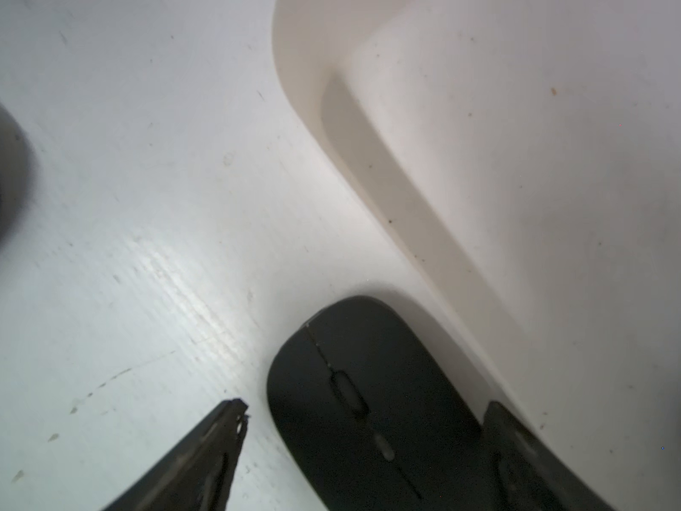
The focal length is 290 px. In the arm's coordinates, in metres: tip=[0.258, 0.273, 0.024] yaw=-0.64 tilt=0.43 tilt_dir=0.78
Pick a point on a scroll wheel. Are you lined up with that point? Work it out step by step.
Scroll wheel: at (344, 387)
Spot straight below the gripper: (355, 415)
Error right in the picture ≈ -0.004 m
Error up in the picture ≈ 0.008 m
Picture right, in the arm's axes = (cos(yaw), sin(yaw)) = (cos(-0.64), sin(-0.64)) = (0.802, -0.597)
Picture up, in the arm's axes = (-sin(yaw), cos(yaw)) = (0.597, 0.802)
Move = error right · picture right + error up · picture up = -0.004 · (0.802, -0.597) + 0.008 · (0.597, 0.802) = (0.002, 0.009) m
Target = tip + move = (0.258, 0.273) + (0.002, 0.009) = (0.260, 0.282) m
Distance to move = √(0.002² + 0.009²) = 0.009 m
Lined up (within 0.02 m)? 0.009 < 0.02, so yes
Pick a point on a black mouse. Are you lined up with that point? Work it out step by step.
Black mouse: at (378, 426)
Spot straight below the gripper: (355, 415)
Error right in the picture ≈ 0.007 m
Error up in the picture ≈ -0.003 m
Picture right, in the arm's axes = (cos(yaw), sin(yaw)) = (cos(-0.64), sin(-0.64)) = (0.802, -0.597)
Picture up, in the arm's axes = (-sin(yaw), cos(yaw)) = (0.597, 0.802)
Move = error right · picture right + error up · picture up = 0.007 · (0.802, -0.597) + (-0.003) · (0.597, 0.802) = (0.004, -0.007) m
Target = tip + move = (0.258, 0.273) + (0.004, -0.007) = (0.262, 0.266) m
Distance to move = √(0.004² + (-0.007)²) = 0.008 m
Lined up (within 0.02 m)? 0.008 < 0.02, so yes
